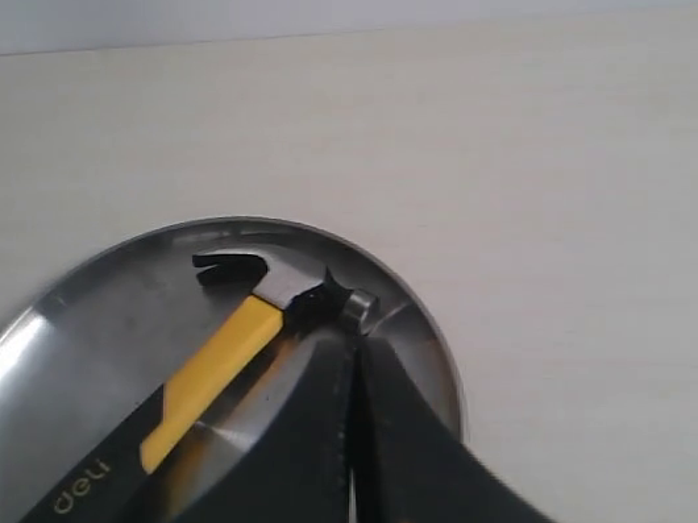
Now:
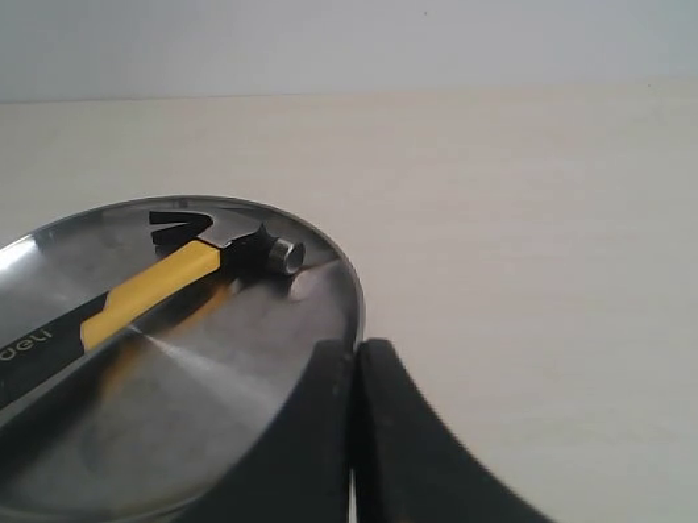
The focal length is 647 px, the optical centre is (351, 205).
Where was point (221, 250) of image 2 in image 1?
[284, 311]
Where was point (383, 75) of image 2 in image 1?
[440, 10]
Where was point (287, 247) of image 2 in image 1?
[363, 305]
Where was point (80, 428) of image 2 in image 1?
out of view
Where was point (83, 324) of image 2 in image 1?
[142, 446]
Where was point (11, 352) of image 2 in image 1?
[67, 499]
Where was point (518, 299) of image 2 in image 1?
[634, 367]
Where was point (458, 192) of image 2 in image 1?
[547, 195]
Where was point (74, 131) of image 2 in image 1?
[83, 101]
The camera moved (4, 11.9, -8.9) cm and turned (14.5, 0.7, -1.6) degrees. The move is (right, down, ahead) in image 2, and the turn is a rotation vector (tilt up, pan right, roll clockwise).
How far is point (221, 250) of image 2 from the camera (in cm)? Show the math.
In image 1: (284, 311)
Lens distortion: small
With the camera's turn undone = (284, 311) rotated by (-14.5, -0.7, 1.6) degrees = (265, 488)
Disparity in y = 488 − 250 = 238 px
Pixels from centre = 488 − 205 = 283 px
Depth = (focal length × move down − pixels from centre × move ahead) / disparity = (647 × 11.9 − 283 × (-8.9)) / 238 = (7699.3 − (-2518.7)) / 238 = 10218 / 238 = 42.9 cm
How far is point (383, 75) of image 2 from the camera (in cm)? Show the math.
In image 1: (440, 10)
Lens distortion: small
With the camera's turn undone = (440, 10) rotated by (-14.5, -0.7, 1.6) degrees = (431, 182)
Disparity in y = 182 − 75 = 107 px
Pixels from centre = 182 − 205 = -23 px
Depth = (focal length × move down − pixels from centre × move ahead) / disparity = (647 × 11.9 − (-23) × (-8.9)) / 107 = (7699.3 − 204.7) / 107 = 7494.6 / 107 = 70.0 cm
